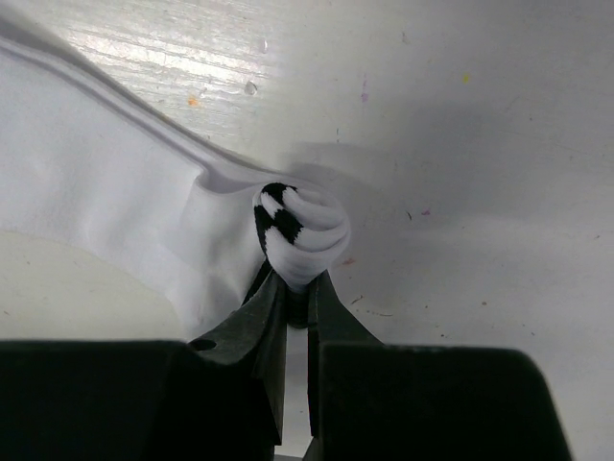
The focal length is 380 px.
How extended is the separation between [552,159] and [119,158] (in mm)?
160

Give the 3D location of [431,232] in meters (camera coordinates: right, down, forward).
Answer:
(0.049, 0.002, 0.159)

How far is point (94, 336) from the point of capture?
0.224 m

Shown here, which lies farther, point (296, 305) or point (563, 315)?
point (563, 315)

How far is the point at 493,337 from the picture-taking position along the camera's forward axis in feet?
0.672

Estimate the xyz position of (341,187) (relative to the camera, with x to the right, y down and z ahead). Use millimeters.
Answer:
(10, -16, 147)

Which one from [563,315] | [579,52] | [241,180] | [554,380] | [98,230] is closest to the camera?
[579,52]

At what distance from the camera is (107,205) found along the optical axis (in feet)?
0.517

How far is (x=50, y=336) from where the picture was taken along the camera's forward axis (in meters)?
0.228

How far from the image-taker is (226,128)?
133 millimetres

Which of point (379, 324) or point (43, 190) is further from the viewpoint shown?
point (379, 324)

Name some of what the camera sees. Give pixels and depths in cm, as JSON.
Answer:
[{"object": "white fabric", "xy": [106, 192], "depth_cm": 15.4}]

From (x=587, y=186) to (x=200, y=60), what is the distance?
0.146 metres

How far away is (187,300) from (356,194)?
0.108 m

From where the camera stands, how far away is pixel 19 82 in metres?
0.125

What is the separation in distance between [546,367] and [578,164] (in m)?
0.142

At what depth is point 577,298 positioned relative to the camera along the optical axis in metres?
0.181

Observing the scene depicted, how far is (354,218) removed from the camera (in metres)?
0.157
